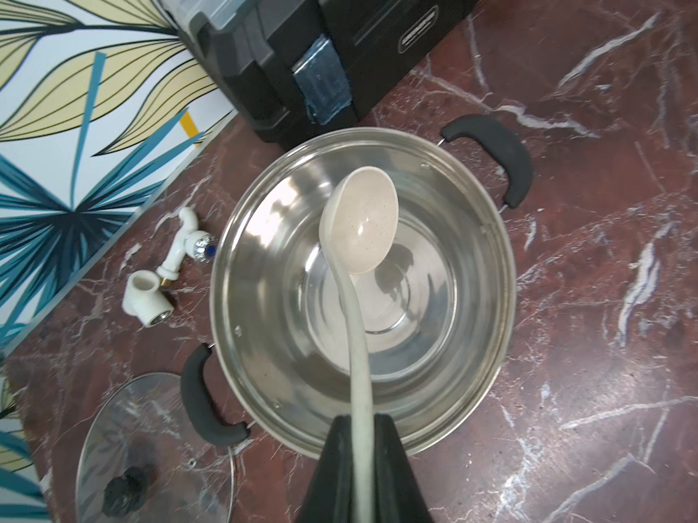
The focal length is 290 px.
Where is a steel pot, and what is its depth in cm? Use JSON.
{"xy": [270, 271], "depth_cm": 31.2}
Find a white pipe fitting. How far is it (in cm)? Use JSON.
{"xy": [147, 299], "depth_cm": 38.4}
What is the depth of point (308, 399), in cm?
27.8
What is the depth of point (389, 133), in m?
0.25
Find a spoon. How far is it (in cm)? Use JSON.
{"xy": [359, 222], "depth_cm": 26.1}
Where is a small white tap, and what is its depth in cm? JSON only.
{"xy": [183, 239], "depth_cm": 40.6}
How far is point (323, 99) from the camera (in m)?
0.31
